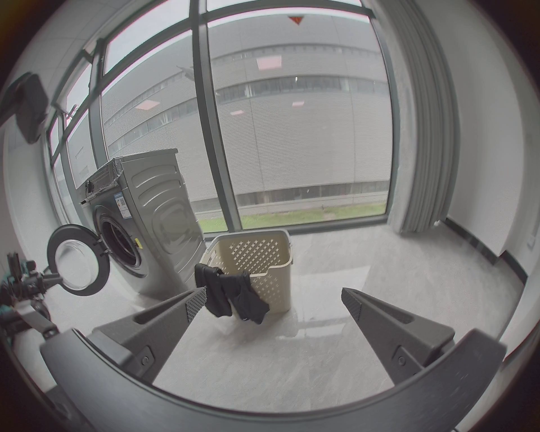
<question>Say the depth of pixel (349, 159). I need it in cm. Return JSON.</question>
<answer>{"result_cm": 104.0}</answer>
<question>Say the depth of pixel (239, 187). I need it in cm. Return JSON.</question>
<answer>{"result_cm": 118.6}</answer>
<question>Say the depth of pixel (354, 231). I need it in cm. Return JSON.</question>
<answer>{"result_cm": 115.6}</answer>
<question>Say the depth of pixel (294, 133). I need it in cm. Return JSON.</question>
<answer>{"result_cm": 98.1}</answer>
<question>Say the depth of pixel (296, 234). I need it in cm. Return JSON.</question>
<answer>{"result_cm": 126.8}</answer>
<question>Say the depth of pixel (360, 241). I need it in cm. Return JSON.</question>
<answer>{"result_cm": 103.4}</answer>
